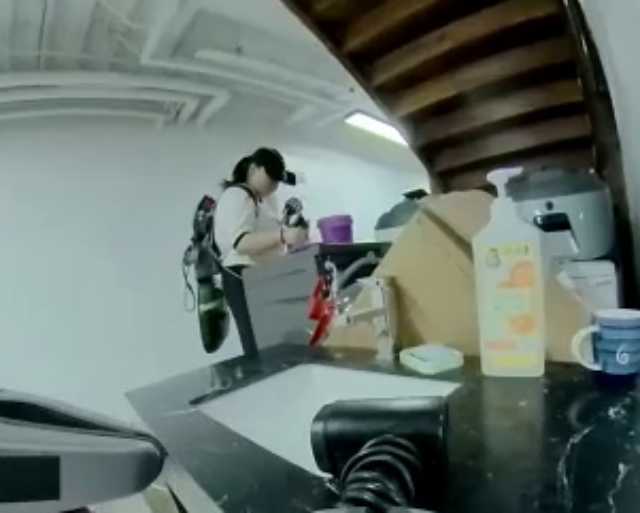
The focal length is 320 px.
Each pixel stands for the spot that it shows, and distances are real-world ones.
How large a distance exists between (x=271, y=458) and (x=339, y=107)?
3.360 meters

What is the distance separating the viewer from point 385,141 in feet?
13.752

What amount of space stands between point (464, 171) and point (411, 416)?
8.749 ft

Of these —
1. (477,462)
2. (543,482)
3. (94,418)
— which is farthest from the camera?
(477,462)

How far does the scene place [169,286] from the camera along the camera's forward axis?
242.9cm

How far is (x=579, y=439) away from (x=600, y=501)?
94 mm

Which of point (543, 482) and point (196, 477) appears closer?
point (543, 482)

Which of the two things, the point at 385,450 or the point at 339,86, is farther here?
the point at 339,86

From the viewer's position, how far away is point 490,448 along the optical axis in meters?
0.242

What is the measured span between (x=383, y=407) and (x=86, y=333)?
8.065 feet

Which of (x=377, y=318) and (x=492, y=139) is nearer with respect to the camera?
(x=377, y=318)

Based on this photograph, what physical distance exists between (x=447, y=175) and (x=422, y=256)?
7.545 feet

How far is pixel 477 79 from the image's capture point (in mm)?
1794

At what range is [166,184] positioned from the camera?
8.490ft

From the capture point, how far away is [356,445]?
0.734 feet

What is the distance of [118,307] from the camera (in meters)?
2.169

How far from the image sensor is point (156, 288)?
2.369 metres

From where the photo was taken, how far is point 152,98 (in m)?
2.292

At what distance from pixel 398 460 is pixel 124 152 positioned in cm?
288.8

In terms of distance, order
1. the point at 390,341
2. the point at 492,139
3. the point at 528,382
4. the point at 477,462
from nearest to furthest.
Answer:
the point at 477,462 < the point at 528,382 < the point at 390,341 < the point at 492,139

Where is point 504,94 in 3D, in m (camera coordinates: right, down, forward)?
(1.117, -1.105, 1.861)

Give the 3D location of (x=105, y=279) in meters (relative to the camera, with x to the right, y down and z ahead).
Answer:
(-1.524, 0.092, 2.163)

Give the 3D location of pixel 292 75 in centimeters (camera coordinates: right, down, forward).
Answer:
(-24.9, -146.2, 261.1)
